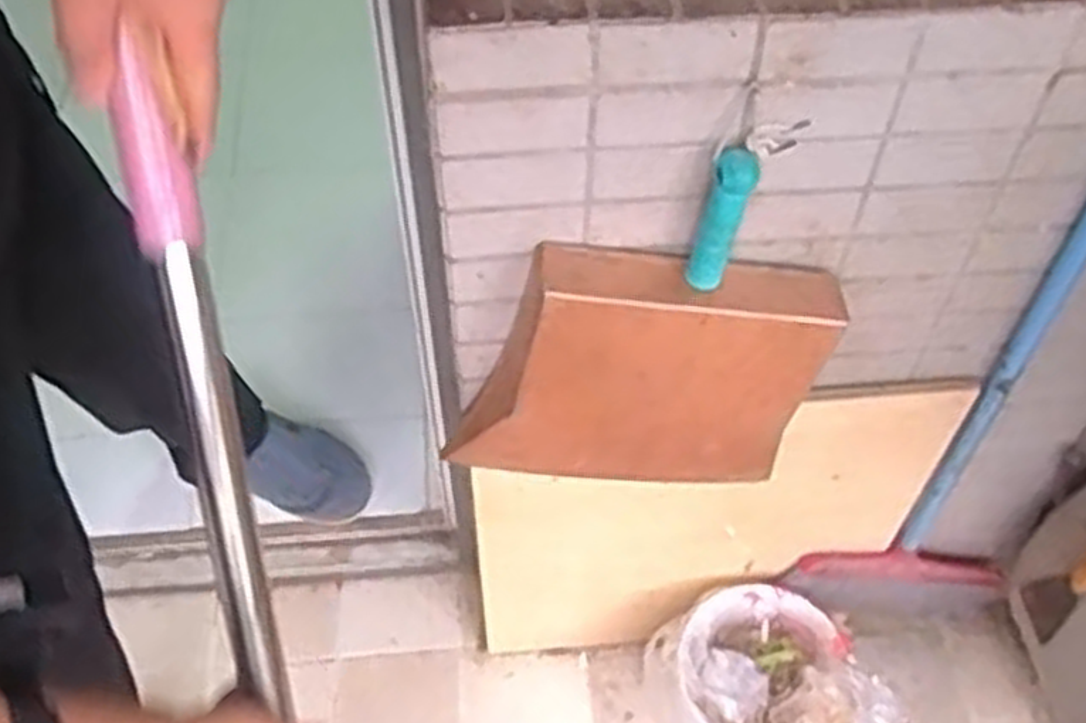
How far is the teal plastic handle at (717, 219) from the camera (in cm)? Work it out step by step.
Edges: (743, 143), (702, 293)
True span ≈ 10.5 cm
Span in the image = √((743 - 702)² + (293 - 143)²) = 156 px
Focal length ≈ 1080 px
Depth = focal length × true span / span in the image = 1080 × 10.5 / 156 = 72.7 cm
